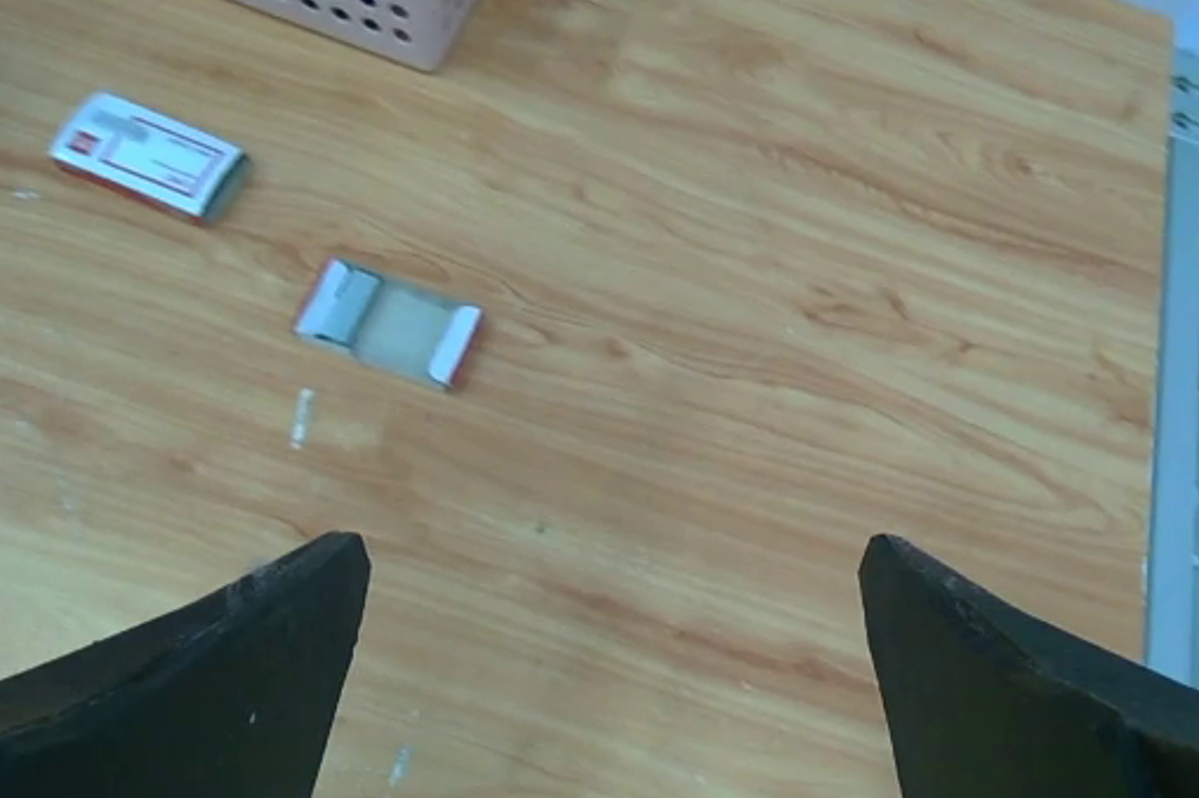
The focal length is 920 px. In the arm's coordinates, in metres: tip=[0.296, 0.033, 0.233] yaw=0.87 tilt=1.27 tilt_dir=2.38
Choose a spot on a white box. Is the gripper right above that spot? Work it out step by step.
White box: at (147, 154)
Going straight down, the gripper lands at: (524, 705)
Gap right in the picture ≈ -0.173 m
Gap up in the picture ≈ 0.223 m
Picture right, in the arm's axes = (cos(yaw), sin(yaw)) = (cos(0.87), sin(0.87)) = (0.645, 0.764)
Picture up, in the arm's axes = (-sin(yaw), cos(yaw)) = (-0.764, 0.645)
Move = gap right * picture right + gap up * picture up = -0.173 * (0.645, 0.764) + 0.223 * (-0.764, 0.645) = (-0.282, 0.012) m
New position = tip + move = (0.296, 0.033) + (-0.282, 0.012) = (0.014, 0.045) m
Length of the move = sqrt((-0.282)^2 + 0.012^2) = 0.282 m
Lined up (within 0.02 m)? 0.282 >= 0.02, so no
